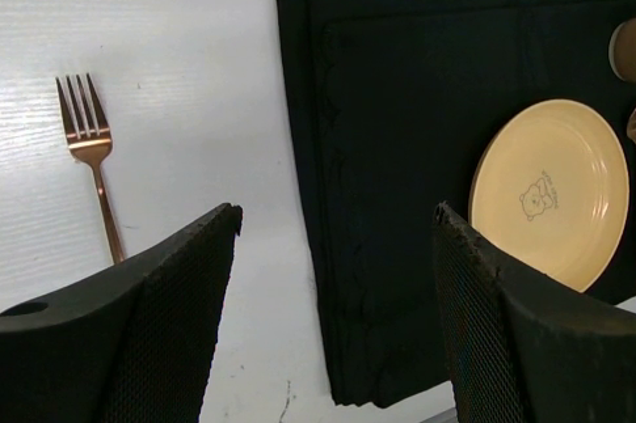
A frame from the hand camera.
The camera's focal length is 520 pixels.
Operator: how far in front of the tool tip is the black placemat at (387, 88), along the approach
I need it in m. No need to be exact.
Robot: 0.23 meters or so.
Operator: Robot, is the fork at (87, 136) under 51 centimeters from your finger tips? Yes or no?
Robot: yes
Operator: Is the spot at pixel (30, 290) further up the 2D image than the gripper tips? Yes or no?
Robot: No.
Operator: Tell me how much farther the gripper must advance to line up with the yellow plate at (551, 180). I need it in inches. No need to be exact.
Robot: About 9 inches, forward only.
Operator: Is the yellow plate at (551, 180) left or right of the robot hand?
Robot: That's right.
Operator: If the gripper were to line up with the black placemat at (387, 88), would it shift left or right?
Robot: Looks like right.
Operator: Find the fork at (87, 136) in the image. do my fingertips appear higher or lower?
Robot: The fingertips are lower in the image.
